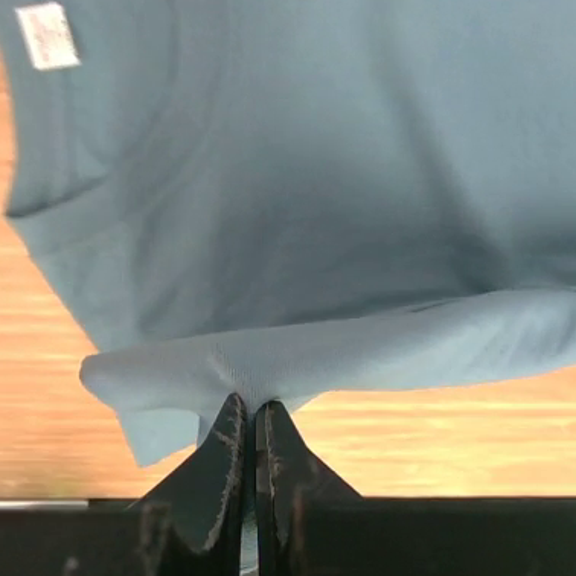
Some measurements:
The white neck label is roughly 0.9 inches across.
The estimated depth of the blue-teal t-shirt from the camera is 11.5 inches.
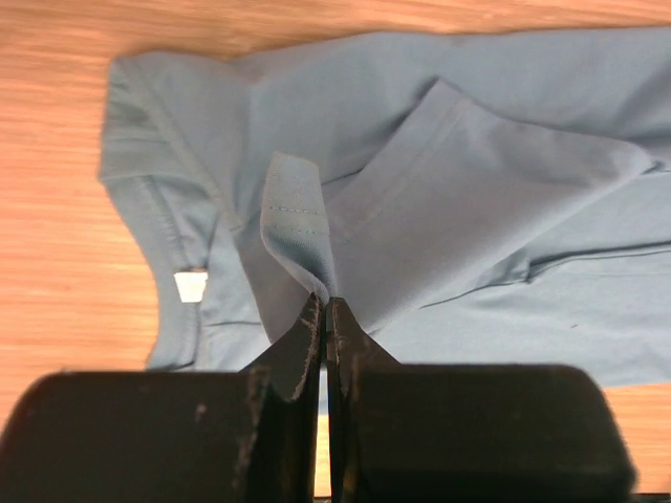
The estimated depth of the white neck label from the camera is 11.0 inches.
